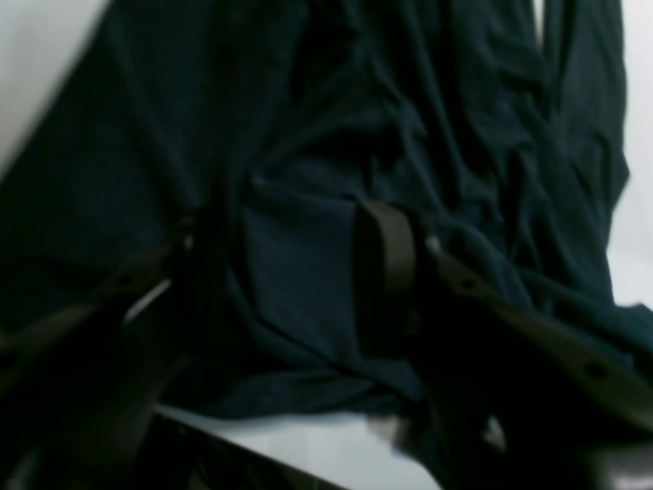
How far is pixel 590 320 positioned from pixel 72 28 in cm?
34.8

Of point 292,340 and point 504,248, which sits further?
point 504,248

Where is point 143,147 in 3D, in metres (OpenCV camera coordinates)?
(-0.080, -0.043, 0.155)

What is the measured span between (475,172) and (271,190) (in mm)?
140

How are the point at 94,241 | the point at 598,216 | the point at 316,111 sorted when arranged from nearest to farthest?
1. the point at 94,241
2. the point at 316,111
3. the point at 598,216

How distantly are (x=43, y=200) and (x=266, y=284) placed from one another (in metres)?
0.098

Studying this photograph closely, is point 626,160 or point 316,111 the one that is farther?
point 626,160

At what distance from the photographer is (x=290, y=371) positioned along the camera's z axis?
17.9 cm

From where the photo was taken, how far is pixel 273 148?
0.594 ft

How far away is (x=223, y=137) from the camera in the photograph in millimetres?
172

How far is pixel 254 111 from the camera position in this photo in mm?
178

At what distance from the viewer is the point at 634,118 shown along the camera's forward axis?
1.198 feet

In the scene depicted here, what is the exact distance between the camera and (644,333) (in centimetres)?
29.8

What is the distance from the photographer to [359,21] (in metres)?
0.211

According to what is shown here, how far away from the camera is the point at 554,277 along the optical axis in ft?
0.875

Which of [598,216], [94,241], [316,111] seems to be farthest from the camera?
[598,216]

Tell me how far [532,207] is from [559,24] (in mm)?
158

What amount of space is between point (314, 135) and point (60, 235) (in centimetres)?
12.2

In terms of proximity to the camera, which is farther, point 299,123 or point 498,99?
point 498,99

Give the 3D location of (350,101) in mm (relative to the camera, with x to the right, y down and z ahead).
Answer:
(12, -76, 198)

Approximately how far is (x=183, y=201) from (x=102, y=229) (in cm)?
3.5

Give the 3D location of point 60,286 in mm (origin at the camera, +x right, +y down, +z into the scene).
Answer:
(-105, 16, 137)

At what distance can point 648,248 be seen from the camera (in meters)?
0.374
